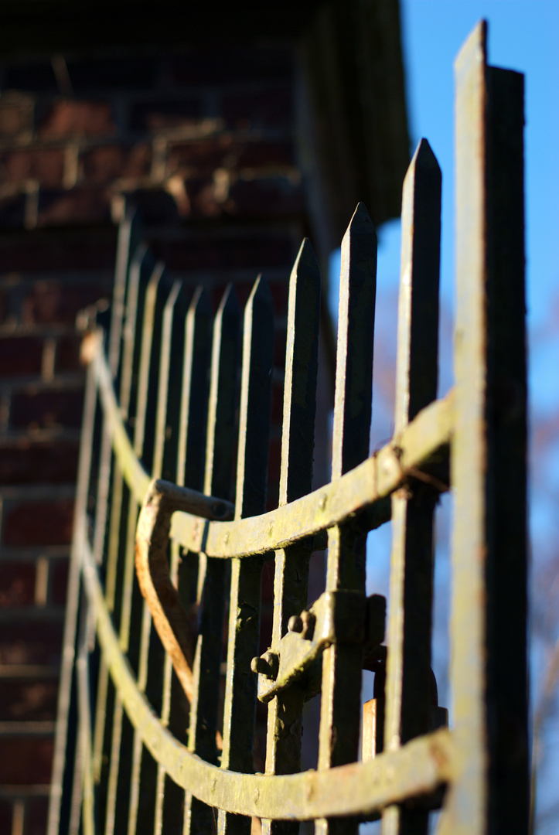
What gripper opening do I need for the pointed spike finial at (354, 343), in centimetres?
2.6 centimetres
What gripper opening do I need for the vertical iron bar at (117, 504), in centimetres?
1.6 centimetres
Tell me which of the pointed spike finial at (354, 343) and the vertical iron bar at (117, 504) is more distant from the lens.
the vertical iron bar
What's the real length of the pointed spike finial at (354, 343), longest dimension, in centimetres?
21.7 centimetres
